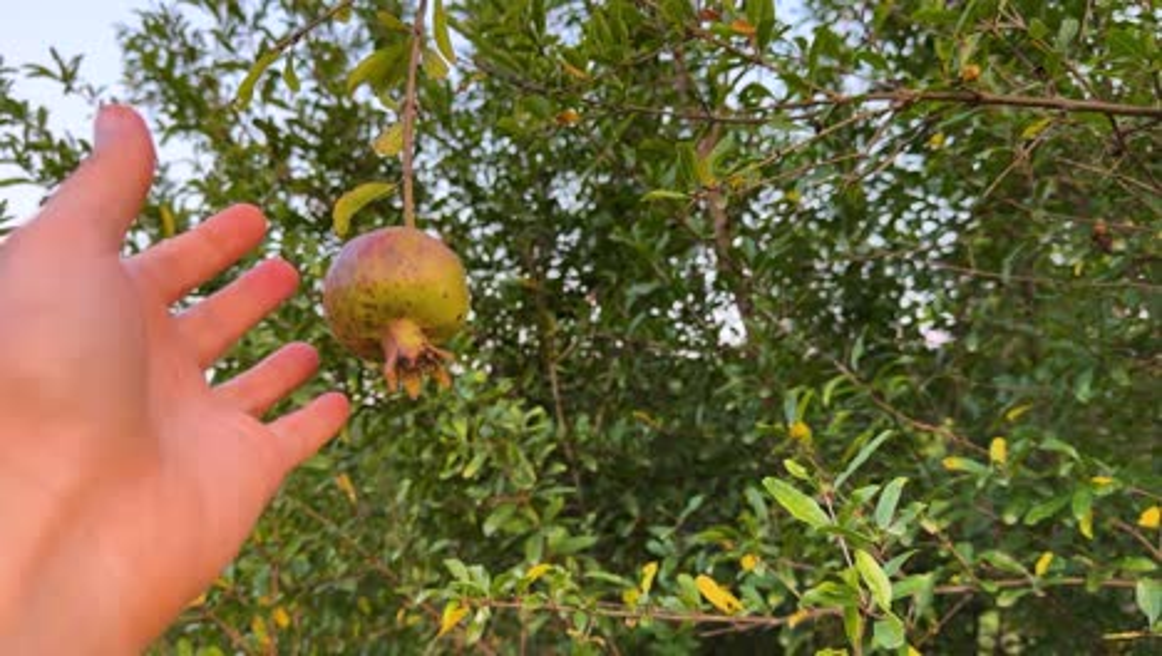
Tell me how wide the unripe pomegranate at <398, 304> is. (in m) Leave out the unit. 0.070
